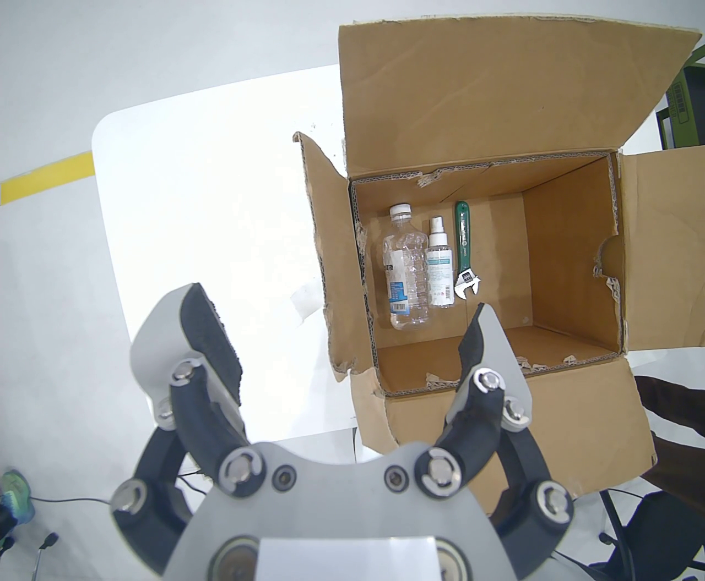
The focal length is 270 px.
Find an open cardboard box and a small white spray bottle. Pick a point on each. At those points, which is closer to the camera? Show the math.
Open cardboard box: pixel (572, 93), depth ≈ 19.8 cm
Small white spray bottle: pixel (439, 268), depth ≈ 40.6 cm
Depths: 19.8 < 40.6
Closer to the camera: open cardboard box
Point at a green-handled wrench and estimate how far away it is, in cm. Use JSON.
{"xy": [465, 247], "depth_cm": 42.6}
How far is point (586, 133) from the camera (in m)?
0.239
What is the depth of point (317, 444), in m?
0.484
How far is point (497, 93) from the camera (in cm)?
19.6
